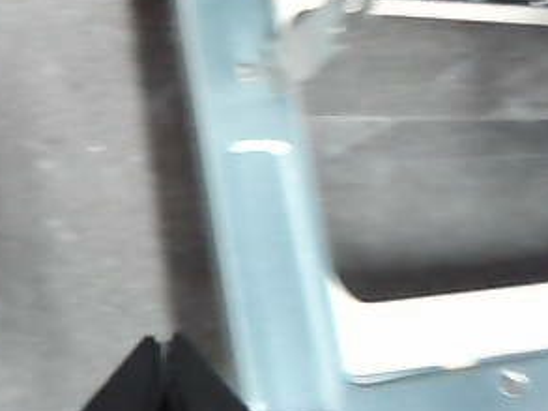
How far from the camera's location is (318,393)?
0.724 feet

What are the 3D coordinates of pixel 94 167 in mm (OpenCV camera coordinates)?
(-53, -11, 248)

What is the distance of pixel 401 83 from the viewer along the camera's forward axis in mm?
323

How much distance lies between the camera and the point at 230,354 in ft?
0.706

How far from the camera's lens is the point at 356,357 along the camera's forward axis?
9.10 inches

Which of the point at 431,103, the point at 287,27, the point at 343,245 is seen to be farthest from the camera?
the point at 431,103

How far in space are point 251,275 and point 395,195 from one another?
0.102 metres

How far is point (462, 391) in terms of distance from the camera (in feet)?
0.801

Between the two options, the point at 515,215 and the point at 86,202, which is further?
the point at 515,215

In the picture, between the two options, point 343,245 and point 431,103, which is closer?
point 343,245

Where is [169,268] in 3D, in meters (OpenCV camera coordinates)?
(-0.031, 0.019, 0.253)

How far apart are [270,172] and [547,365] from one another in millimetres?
101

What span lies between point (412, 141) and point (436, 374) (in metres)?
0.104

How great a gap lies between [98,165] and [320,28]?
7.7 cm

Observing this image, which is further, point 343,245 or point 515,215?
point 515,215

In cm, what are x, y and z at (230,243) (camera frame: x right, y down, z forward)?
(-1.1, 1.0, 21.9)

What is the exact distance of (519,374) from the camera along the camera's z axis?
10.08 inches

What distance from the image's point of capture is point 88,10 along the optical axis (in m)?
0.261

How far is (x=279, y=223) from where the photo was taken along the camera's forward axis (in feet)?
0.747

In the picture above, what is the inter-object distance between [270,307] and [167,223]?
2.05 inches

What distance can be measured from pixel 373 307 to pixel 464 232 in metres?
0.092

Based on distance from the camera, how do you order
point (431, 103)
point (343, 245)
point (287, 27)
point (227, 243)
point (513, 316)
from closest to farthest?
point (227, 243), point (287, 27), point (513, 316), point (343, 245), point (431, 103)

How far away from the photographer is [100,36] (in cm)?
26.1
